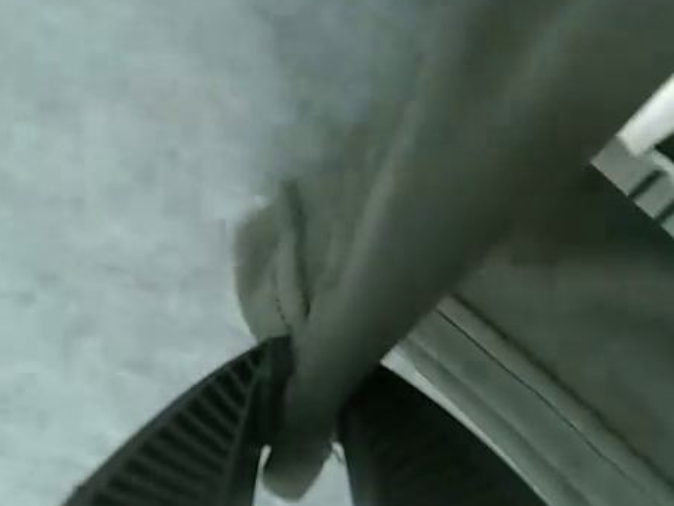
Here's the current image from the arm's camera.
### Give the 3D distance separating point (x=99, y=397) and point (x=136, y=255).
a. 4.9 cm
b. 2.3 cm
a.

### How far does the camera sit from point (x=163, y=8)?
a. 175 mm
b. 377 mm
a.

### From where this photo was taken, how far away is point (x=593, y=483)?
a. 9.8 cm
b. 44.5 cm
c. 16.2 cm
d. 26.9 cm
c.

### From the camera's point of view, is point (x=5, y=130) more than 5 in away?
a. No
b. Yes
b.

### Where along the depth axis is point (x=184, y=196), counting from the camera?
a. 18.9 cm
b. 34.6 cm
a.

